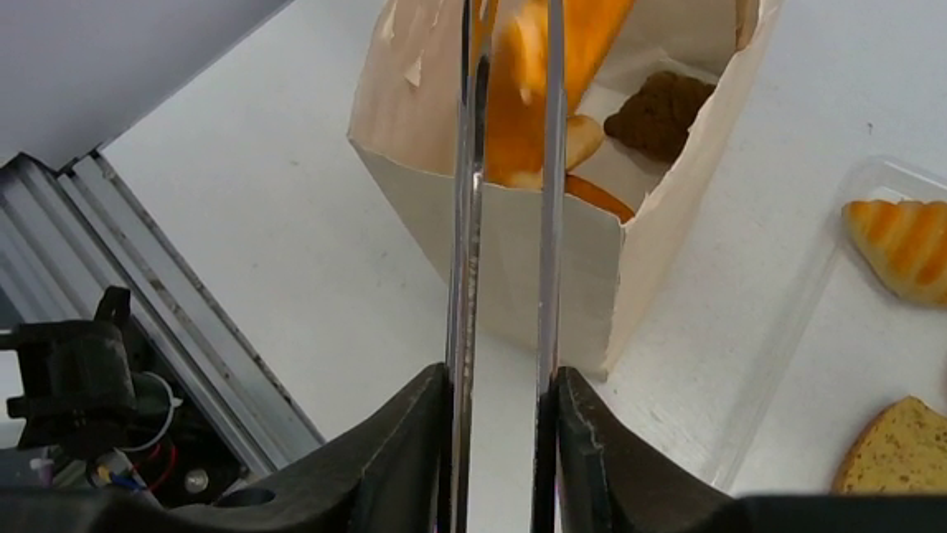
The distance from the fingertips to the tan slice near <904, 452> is 42.9cm.
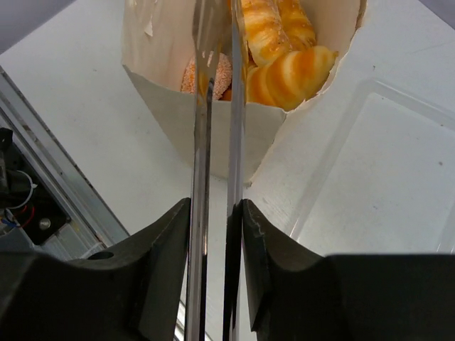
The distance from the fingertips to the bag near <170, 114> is 13.3cm.
